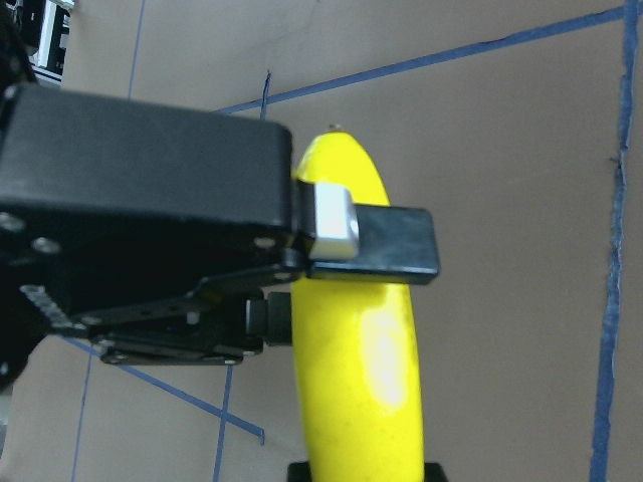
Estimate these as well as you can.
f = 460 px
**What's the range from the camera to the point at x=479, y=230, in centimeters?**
38.3 centimeters

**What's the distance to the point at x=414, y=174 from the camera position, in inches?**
17.0 inches

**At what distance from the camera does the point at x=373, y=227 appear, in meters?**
0.124 meters

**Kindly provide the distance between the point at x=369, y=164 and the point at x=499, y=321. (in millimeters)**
263 millimeters

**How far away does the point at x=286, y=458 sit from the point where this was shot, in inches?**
19.3 inches

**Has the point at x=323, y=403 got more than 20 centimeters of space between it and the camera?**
no

